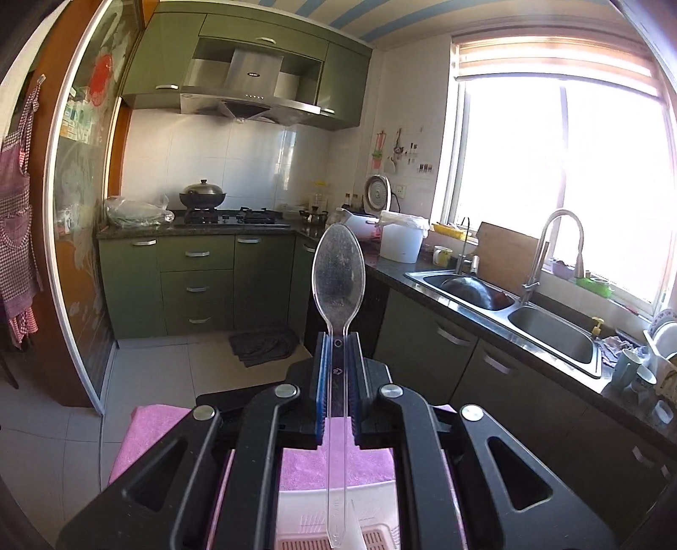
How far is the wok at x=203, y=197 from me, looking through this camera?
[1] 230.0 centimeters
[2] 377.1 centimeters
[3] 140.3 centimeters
[3]
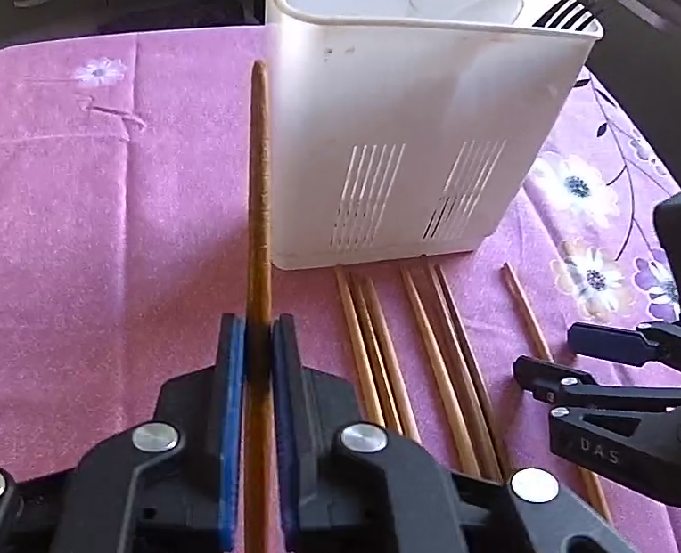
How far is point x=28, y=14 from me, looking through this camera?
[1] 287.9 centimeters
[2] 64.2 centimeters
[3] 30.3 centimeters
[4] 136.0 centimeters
[4]
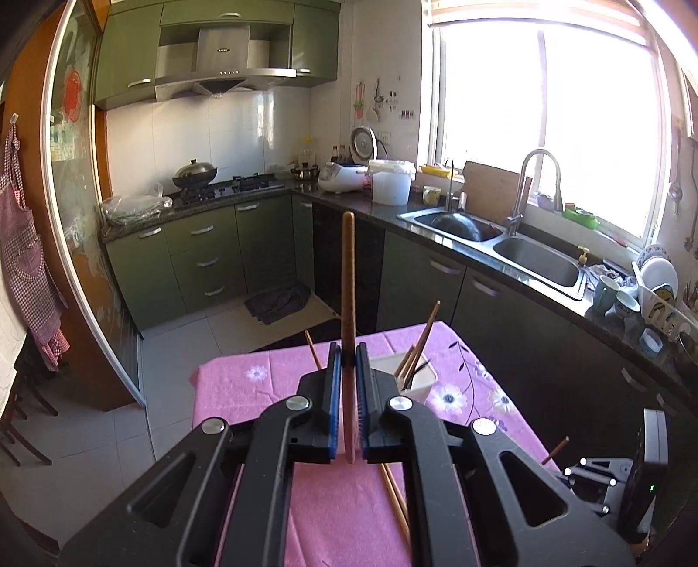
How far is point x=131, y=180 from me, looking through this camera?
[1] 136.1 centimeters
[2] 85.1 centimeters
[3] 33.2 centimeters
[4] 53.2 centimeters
[1]
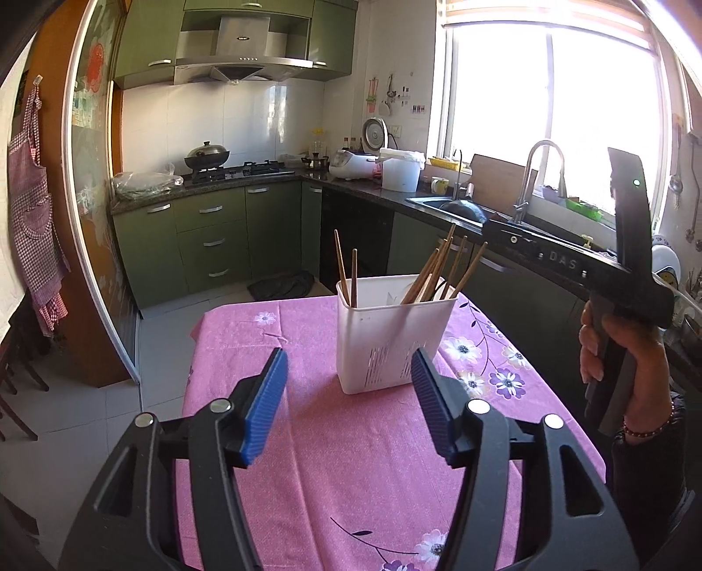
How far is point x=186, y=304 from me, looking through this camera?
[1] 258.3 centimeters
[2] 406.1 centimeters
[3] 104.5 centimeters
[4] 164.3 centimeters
[4]
